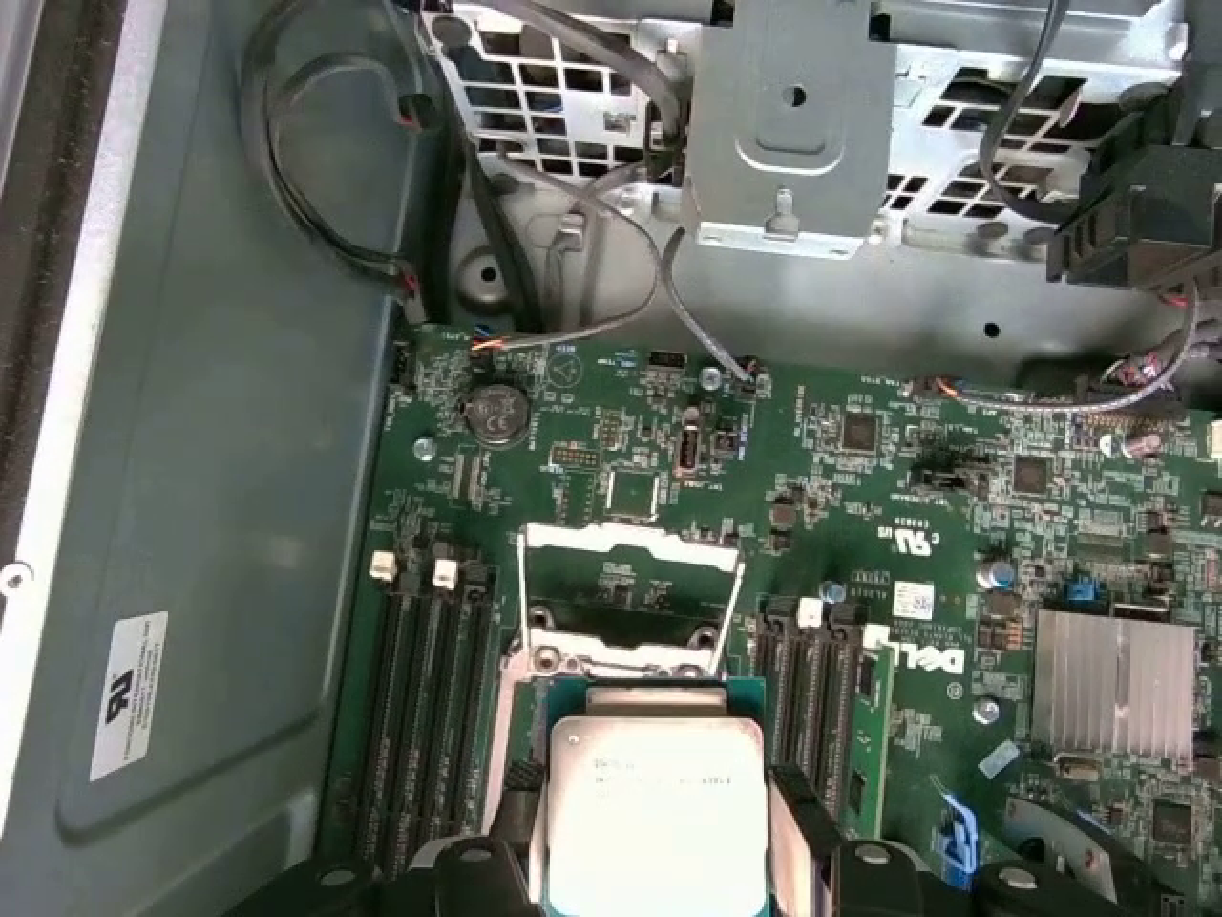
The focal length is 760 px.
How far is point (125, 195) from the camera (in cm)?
11.4
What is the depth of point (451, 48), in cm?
20.9
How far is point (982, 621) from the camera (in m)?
0.246
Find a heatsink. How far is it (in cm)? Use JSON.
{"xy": [1114, 677], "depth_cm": 23.2}
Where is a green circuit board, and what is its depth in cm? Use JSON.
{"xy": [875, 486], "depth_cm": 25.3}
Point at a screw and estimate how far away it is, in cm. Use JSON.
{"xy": [426, 447], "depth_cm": 25.8}
